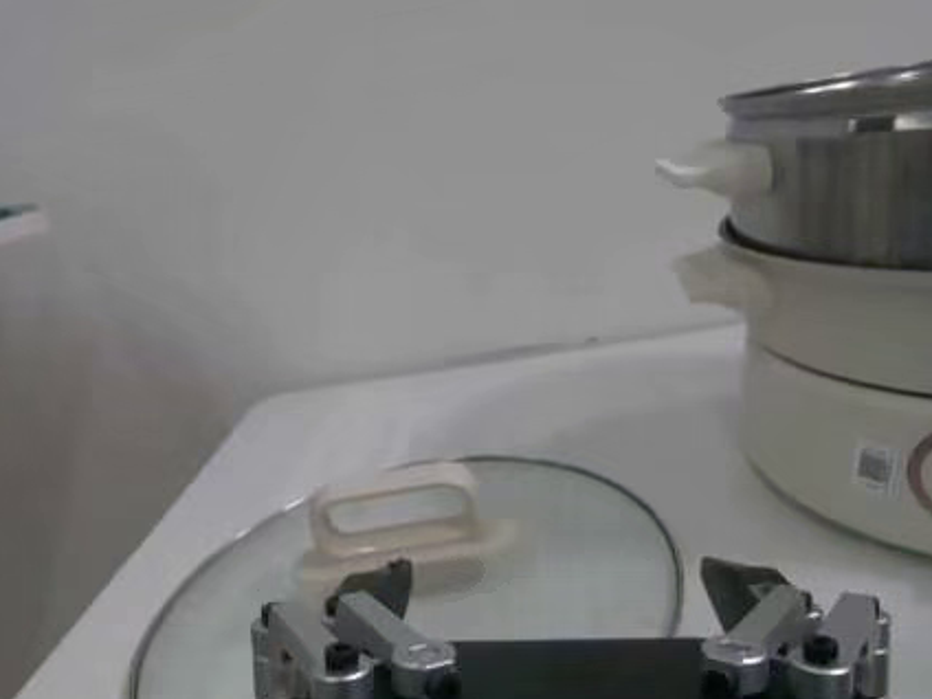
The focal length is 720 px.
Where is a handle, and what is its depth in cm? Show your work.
Location: (442, 528)
Endpoints: (311, 520), (473, 498)
Size in pixels = sqrt((473 - 311)**2 + (520 - 498)**2) = 163 px
Actual size ~ 8.2 cm
Distance from the camera = focal length * actual size / size in pixels = 720 * 8.2 / 163 = 36.2 cm
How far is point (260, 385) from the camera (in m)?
0.728
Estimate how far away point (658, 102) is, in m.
0.637
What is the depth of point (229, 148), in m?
0.643
